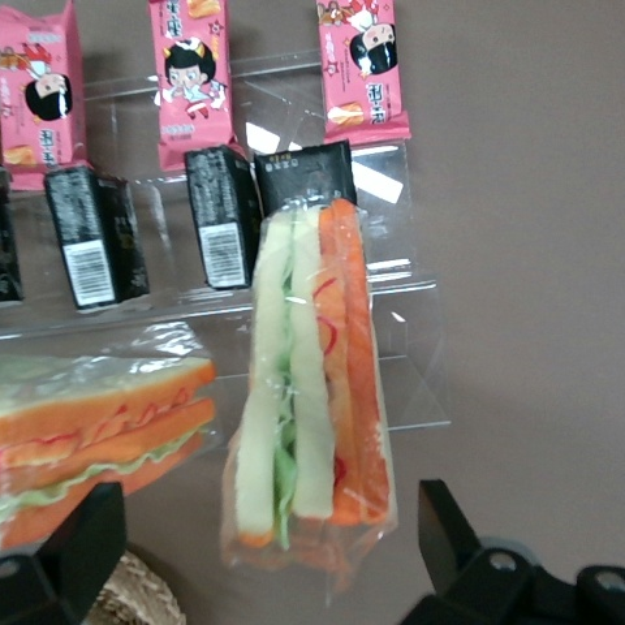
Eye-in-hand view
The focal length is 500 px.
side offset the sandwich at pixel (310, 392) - 11 millimeters to the right
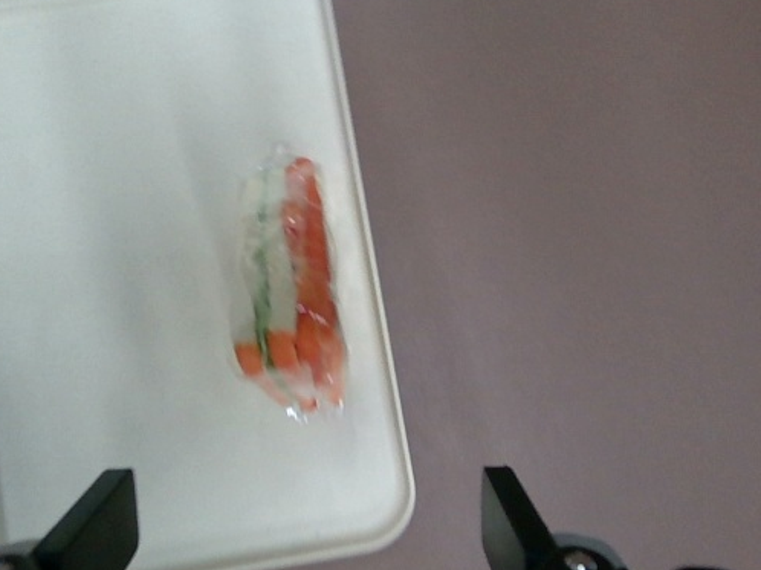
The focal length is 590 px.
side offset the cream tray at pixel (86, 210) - 157 millimeters to the left
